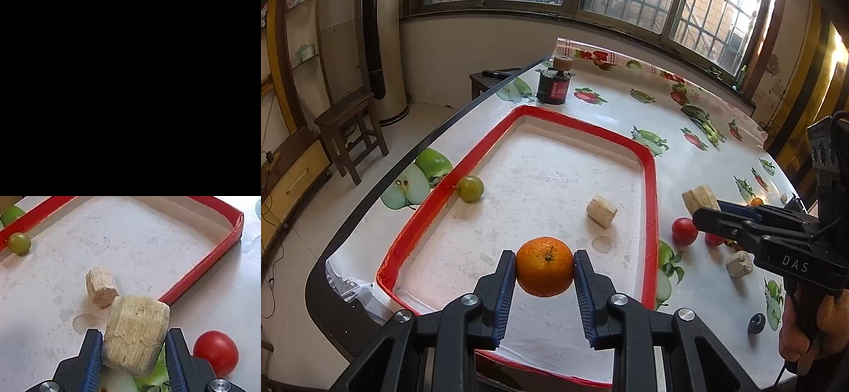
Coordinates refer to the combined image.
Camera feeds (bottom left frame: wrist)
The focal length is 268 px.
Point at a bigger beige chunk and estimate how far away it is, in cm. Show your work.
Pixel: (136, 334)
Opposite edges: (124, 371), (145, 295)
Size in pixels = sqrt((145 - 124)**2 + (371 - 295)**2) = 79 px
Physical size ~ 3.5 cm
Distance = focal length * physical size / size in pixels = 268 * 3.5 / 79 = 11.9 cm
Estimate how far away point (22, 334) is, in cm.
22.7
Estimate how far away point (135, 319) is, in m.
0.116
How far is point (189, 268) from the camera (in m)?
0.238
